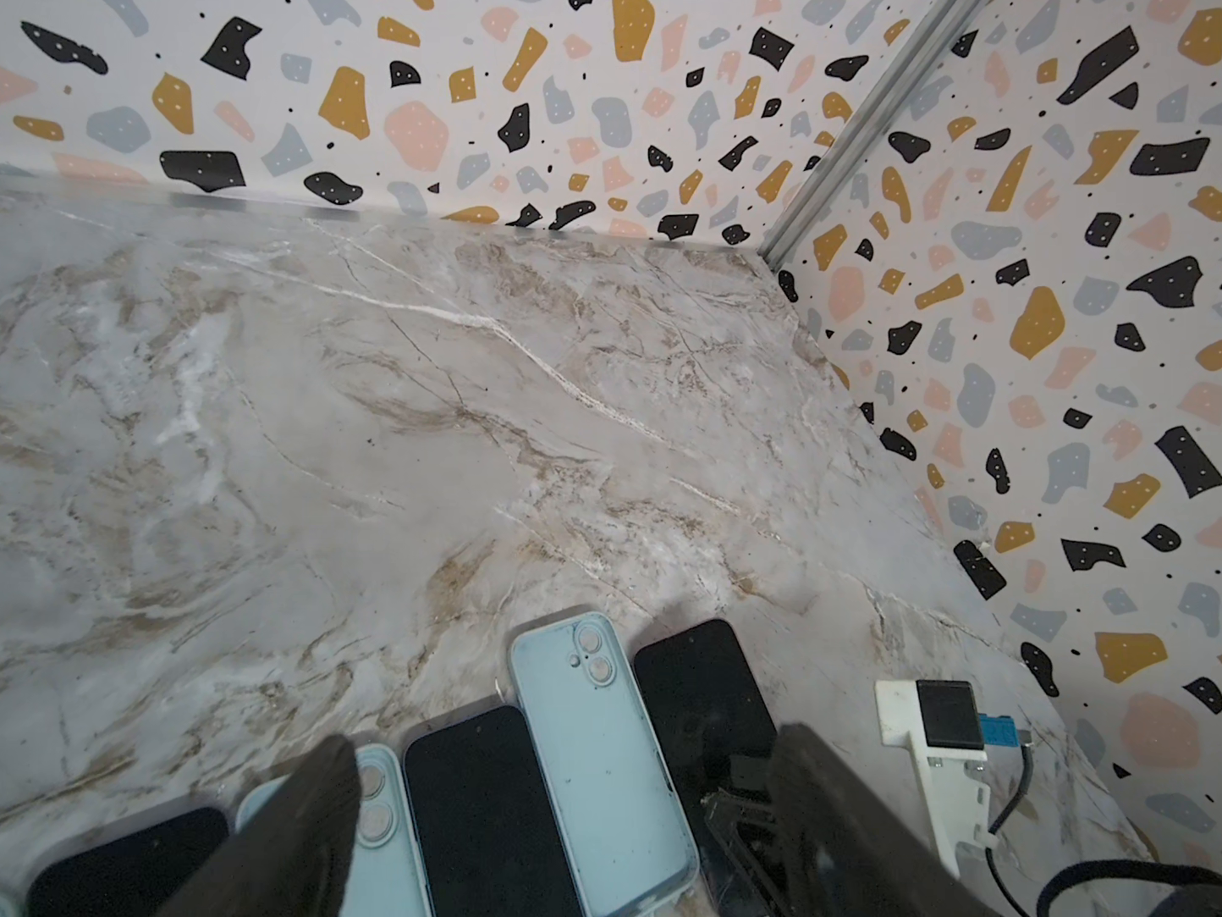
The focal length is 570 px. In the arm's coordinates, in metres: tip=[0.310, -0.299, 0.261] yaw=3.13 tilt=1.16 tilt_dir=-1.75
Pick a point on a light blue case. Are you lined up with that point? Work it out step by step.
Light blue case: pixel (597, 751)
Spot straight below the gripper: (372, 875)
Error right in the picture: about 0.120 m
Error up in the picture: about 0.058 m
Picture right, in the arm's axes = (cos(yaw), sin(yaw)) = (cos(3.13), sin(3.13)) = (-1.000, 0.012)
Picture up, in the arm's axes = (-sin(yaw), cos(yaw)) = (-0.012, -1.000)
Move = error right * picture right + error up * picture up = 0.120 * (-1.000, 0.012) + 0.058 * (-0.012, -1.000) = (-0.121, -0.057) m
New position = tip + move = (0.310, -0.299) + (-0.121, -0.057) = (0.189, -0.356) m
Length of the move = sqrt((-0.121)^2 + (-0.057)^2) = 0.134 m
Lined up (within 0.02 m)? 0.134 >= 0.02, so no
